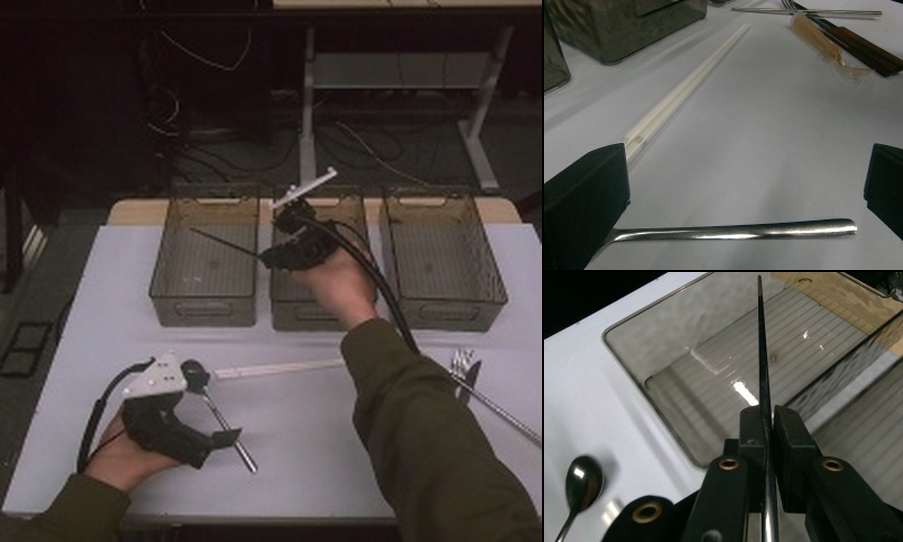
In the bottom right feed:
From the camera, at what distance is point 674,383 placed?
0.898 ft

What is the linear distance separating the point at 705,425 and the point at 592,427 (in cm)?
11.9

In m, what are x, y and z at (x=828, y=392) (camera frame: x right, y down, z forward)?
(0.091, -0.013, 0.204)

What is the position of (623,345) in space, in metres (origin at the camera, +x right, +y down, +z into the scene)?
(-0.092, -0.056, 0.232)

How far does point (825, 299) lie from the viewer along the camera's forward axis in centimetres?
29.7

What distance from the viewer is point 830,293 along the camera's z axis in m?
0.298

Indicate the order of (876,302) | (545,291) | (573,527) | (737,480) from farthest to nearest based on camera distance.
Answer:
(545,291) > (876,302) > (573,527) > (737,480)

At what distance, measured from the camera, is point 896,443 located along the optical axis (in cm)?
20.3

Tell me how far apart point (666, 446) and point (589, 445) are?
0.081 metres

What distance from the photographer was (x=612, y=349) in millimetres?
216

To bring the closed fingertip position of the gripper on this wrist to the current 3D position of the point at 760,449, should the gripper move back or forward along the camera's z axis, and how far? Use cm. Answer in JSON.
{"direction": "back", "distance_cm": 3.9}

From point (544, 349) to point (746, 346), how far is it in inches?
10.27

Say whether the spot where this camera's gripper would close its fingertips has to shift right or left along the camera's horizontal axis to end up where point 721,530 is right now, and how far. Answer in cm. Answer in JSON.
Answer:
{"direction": "left", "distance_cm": 1.8}

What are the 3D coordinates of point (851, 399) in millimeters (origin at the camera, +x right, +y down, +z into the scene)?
(126, -7, 230)

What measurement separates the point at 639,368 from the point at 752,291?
0.156 metres

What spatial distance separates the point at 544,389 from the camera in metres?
0.298

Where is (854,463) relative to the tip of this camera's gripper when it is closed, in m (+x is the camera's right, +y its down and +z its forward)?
(0.095, 0.043, 0.091)

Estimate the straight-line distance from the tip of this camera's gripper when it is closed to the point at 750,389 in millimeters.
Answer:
144

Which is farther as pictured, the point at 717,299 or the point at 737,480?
the point at 717,299

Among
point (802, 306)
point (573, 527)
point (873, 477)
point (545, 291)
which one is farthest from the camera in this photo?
point (545, 291)

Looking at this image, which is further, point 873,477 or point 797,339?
point 797,339

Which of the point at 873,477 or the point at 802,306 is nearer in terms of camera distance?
the point at 873,477

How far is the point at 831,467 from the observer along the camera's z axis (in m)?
0.065

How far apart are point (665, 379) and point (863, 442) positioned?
8.29 inches

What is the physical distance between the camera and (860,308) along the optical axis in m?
0.277

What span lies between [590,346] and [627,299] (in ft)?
0.293

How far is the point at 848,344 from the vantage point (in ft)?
0.853
